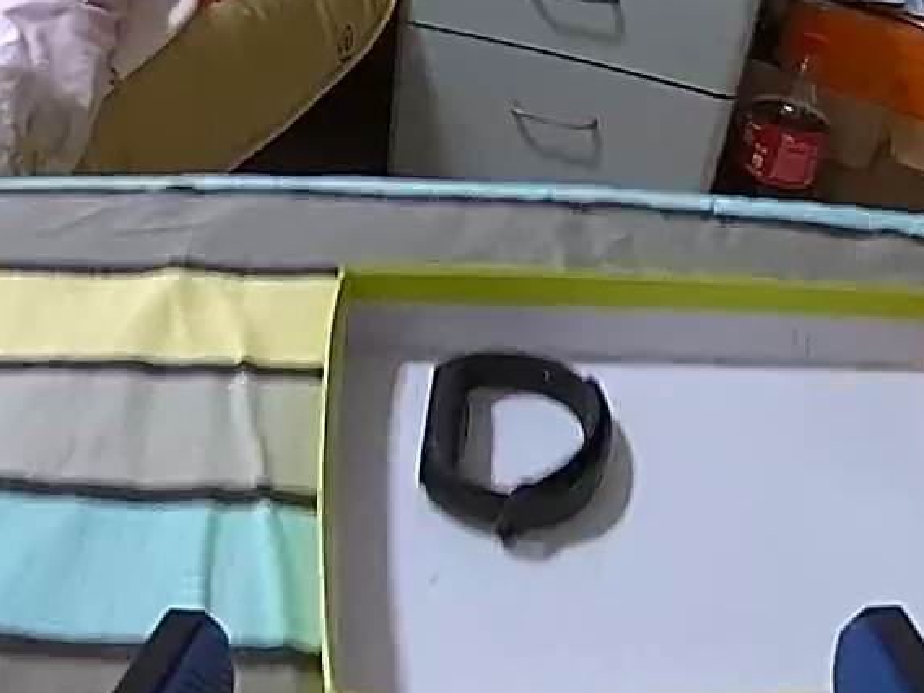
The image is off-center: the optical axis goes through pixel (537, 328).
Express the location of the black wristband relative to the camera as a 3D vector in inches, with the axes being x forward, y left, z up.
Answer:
(10.7, -0.3, -1.5)
